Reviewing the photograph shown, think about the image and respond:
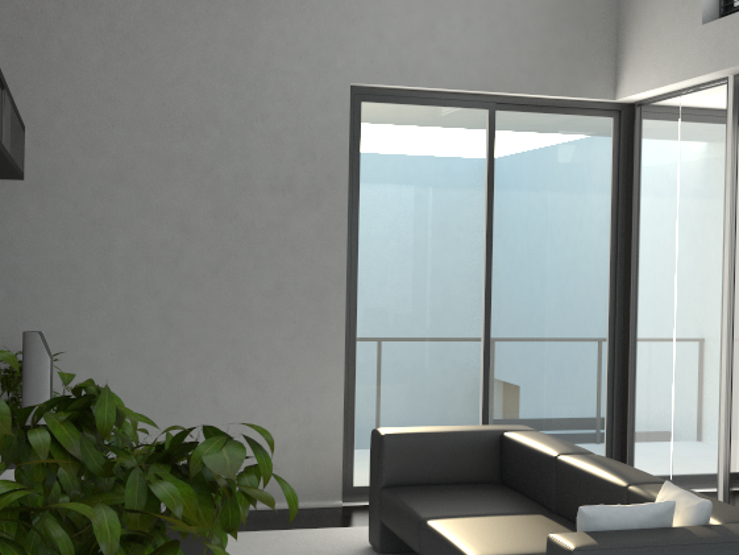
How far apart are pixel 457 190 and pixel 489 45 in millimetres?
976

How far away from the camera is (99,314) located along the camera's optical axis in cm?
712

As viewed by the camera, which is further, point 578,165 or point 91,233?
point 578,165

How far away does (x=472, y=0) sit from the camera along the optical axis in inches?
301

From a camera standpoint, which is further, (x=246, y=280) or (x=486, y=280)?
(x=486, y=280)

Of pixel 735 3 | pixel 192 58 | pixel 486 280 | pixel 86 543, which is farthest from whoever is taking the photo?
pixel 486 280

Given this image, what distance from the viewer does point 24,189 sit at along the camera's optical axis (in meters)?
7.00

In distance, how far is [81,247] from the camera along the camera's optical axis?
7.08m

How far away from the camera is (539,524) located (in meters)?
5.30

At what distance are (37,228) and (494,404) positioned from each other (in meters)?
3.16

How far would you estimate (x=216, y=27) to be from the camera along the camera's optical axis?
725cm

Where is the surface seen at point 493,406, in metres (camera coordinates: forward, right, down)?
(7.87, 0.84, 0.87)

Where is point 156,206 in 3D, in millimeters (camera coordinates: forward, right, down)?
(7183, -1298, -434)

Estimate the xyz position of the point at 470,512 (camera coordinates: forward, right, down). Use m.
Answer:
(5.57, 0.49, 1.12)

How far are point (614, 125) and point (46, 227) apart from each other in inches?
151

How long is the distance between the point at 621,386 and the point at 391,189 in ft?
6.99

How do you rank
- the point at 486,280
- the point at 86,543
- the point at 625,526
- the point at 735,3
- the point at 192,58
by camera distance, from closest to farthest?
the point at 86,543 → the point at 625,526 → the point at 735,3 → the point at 192,58 → the point at 486,280

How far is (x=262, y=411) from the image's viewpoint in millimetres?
7367

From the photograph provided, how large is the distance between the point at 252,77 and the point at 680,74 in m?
2.63

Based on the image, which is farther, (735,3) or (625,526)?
(735,3)

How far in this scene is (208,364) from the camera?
287 inches

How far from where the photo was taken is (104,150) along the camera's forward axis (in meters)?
7.10

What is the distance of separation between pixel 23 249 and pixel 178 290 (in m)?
0.94
